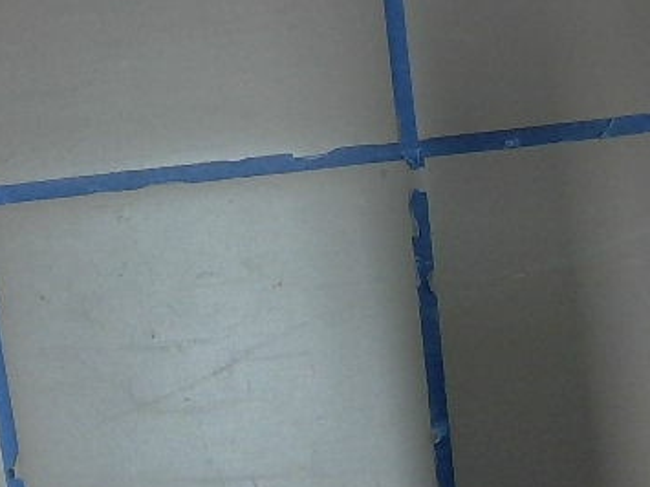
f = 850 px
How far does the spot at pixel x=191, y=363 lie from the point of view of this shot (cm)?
The spot at pixel x=191, y=363 lies at roughly 47.0 cm from the camera.
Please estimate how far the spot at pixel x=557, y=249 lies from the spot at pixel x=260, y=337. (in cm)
The distance from the spot at pixel x=557, y=249 to the spot at pixel x=260, y=337 is 16.7 cm.
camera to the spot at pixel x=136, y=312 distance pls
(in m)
The distance between the lens and the spot at pixel x=136, y=312 is 0.467 m.
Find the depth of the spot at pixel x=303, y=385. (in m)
From where the picture was taken, the spot at pixel x=303, y=385 is about 0.470 m away.
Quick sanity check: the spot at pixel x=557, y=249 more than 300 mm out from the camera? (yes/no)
Yes
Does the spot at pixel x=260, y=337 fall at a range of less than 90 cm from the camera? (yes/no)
Yes
